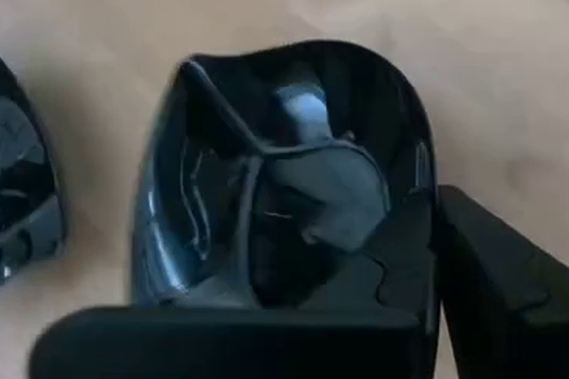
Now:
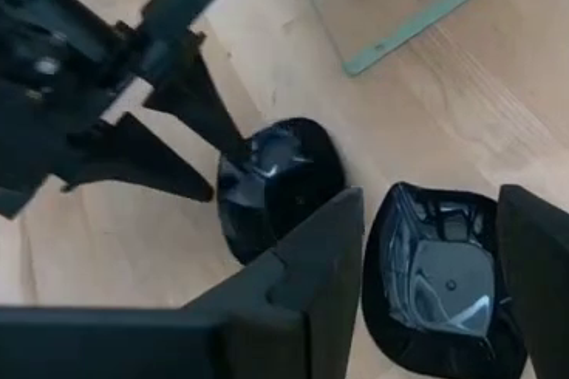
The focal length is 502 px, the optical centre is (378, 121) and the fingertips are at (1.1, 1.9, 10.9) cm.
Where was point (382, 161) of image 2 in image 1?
[128, 48]
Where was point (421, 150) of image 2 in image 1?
[189, 5]
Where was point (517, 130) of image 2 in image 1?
out of view
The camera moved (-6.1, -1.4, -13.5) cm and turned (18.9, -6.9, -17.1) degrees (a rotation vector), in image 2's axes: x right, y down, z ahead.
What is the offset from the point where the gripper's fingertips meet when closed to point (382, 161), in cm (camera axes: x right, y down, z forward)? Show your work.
In image 1: (128, 48)
Lens distortion: small
Without the rotation = (128, 48) rotated by (-18.9, 6.9, 17.1) degrees = (208, 154)
Disparity in x = 208 - 382 = -174 px
Pixels from centre = 208 - 378 = -170 px
Depth = (focal length · move right - pixels from centre · move ahead) / disparity = (502 · (-6.1) - (-170) · (-13.5)) / (-174) = (-3062.2 - 2295) / (-174) = -5357.2 / (-174) = 30.8 cm
Right of the camera = (x - centre x) · depth / focal length = (382 - 378) · 30.8 / 502 = 0.2 cm
Down from the camera = (y - centre y) · depth / focal length = (161 - 121) · 30.8 / 502 = 2.5 cm
From the fingertips = (right, down, depth) - fingertips = (0.2, 2.5, 30.8) - (1.1, 1.9, 10.9) = (-0.9, 0.6, 19.9) cm
Is that point where the fingertips would close? no
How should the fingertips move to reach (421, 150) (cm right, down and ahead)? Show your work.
In image 1: (189, 5)
Lens distortion: small
Without the rotation = (189, 5) rotated by (-18.9, 6.9, 17.1) degrees = (276, 133)
Disparity in x = 276 - 421 = -145 px
Pixels from centre = 276 - 378 = -102 px
Depth = (focal length · move right - pixels from centre · move ahead) / disparity = (502 · (-6.1) - (-102) · (-13.5)) / (-145) = (-3062.2 - 1377) / (-145) = -4439.2 / (-145) = 30.6 cm
Right of the camera = (x - centre x) · depth / focal length = (421 - 378) · 30.6 / 502 = 2.6 cm
Down from the camera = (y - centre y) · depth / focal length = (150 - 121) · 30.6 / 502 = 1.8 cm
From the fingertips = (right, down, depth) - fingertips = (2.6, 1.8, 30.6) - (1.1, 1.9, 10.9) = (1.5, -0.1, 19.7) cm
Is that point where the fingertips would close? no
